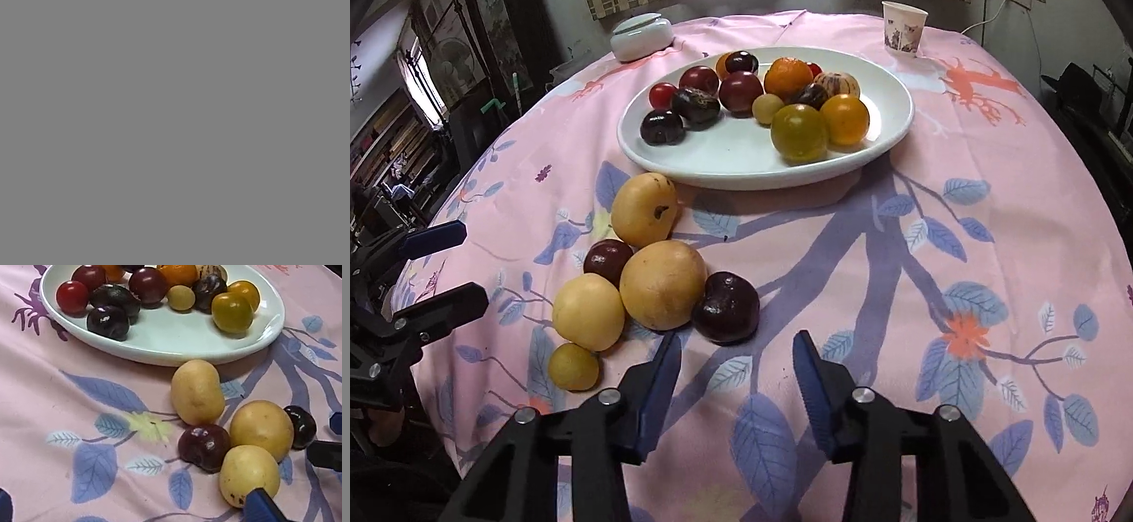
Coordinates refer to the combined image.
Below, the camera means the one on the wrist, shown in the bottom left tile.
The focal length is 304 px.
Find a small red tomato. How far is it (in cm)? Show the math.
Position in the image: (72, 295)
Edges: (55, 299), (88, 299)
Apparent size = 88 - 55 = 33 px
True size ≈ 3.0 cm
Depth = focal length * true size / apparent size = 304 * 3.0 / 33 = 27.6 cm
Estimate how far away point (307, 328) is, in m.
0.30
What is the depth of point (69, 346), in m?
0.26
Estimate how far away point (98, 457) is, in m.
0.19
